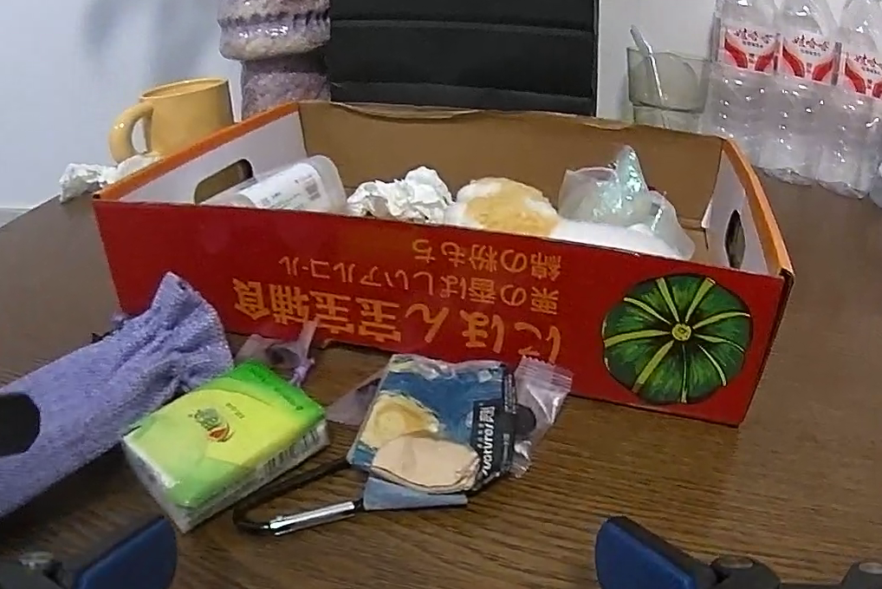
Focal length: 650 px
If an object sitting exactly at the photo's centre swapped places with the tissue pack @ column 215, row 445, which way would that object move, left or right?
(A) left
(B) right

(A) left

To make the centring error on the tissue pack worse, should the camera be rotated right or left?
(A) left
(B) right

(B) right

